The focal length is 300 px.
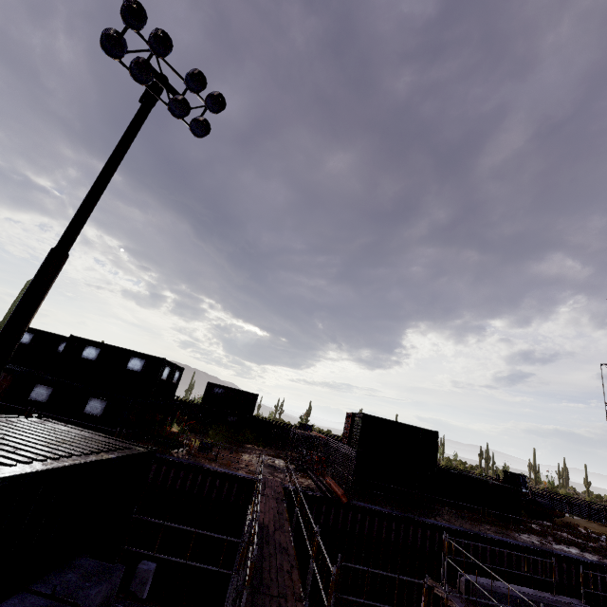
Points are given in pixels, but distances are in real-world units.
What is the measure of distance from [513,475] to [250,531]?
2761cm

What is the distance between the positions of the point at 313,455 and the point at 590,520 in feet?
97.7

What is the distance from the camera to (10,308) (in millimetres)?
27781

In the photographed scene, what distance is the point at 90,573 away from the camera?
3.50m

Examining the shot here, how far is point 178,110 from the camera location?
8148mm

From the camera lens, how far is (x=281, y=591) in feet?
22.5

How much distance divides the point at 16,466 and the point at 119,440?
2452mm

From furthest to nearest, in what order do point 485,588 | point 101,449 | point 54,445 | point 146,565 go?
point 146,565 → point 485,588 → point 101,449 → point 54,445

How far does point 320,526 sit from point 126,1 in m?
21.7

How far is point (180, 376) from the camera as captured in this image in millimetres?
23547

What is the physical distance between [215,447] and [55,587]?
2451cm

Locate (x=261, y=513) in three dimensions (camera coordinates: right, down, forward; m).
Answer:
(-1.63, 8.10, 11.70)

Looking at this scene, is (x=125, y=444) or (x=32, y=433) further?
(x=125, y=444)

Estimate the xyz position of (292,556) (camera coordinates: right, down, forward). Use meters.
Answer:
(-0.31, 7.27, 8.73)

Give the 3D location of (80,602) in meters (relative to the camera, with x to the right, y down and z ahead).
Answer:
(-2.23, 2.99, 3.03)

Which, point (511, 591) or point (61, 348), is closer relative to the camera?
point (511, 591)

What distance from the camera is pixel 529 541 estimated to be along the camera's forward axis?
62.1 feet

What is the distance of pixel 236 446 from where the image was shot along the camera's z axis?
1142 inches

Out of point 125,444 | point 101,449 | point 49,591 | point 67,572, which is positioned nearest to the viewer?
point 49,591

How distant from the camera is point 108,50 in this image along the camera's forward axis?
22.8ft

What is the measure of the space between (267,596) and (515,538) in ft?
65.9

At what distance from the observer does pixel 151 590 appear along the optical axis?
14820mm

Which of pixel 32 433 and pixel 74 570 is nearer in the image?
pixel 74 570
